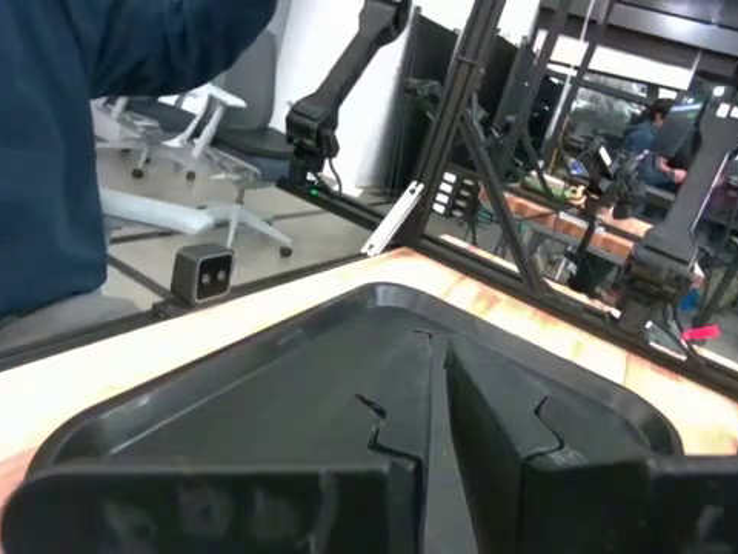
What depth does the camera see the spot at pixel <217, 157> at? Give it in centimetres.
282.7 centimetres
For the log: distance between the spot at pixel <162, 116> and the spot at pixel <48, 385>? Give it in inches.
124.1 inches
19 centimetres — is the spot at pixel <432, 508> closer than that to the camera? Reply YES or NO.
NO
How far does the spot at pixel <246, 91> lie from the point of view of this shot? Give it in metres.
2.860 metres
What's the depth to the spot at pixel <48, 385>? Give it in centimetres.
34.8 centimetres
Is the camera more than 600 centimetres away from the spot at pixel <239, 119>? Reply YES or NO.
NO
